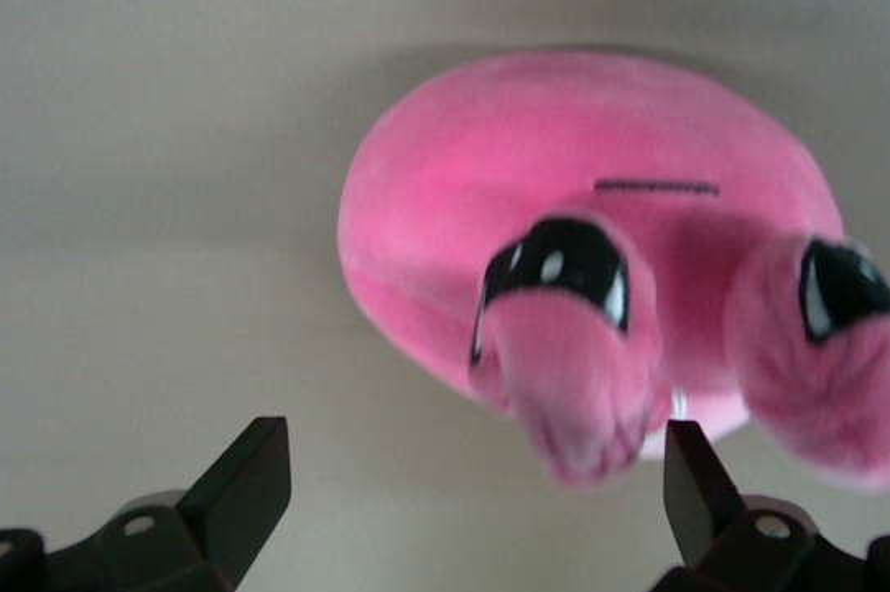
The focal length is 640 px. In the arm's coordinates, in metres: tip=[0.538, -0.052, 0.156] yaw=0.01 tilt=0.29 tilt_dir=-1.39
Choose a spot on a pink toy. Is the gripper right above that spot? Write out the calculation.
Pink toy: pixel (586, 234)
Spot straight below the gripper: (477, 349)
Error right in the image ≈ 0.030 m
Error up in the image ≈ 0.056 m
Image right, in the arm's axes = (cos(yaw), sin(yaw)) = (cos(0.01), sin(0.01)) = (1.000, 0.010)
Image up, in the arm's axes = (-sin(yaw), cos(yaw)) = (-0.010, 1.000)
Move = error right × image right + error up × image up = 0.030 × (1.000, 0.010) + 0.056 × (-0.010, 1.000) = (0.029, 0.056) m
Target = tip + move = (0.538, -0.052) + (0.029, 0.056) = (0.567, 0.004) m
Distance to move = √(0.029² + 0.056²) = 0.063 m
Lined up (within 0.02 m)? 0.063 ≥ 0.02, so no
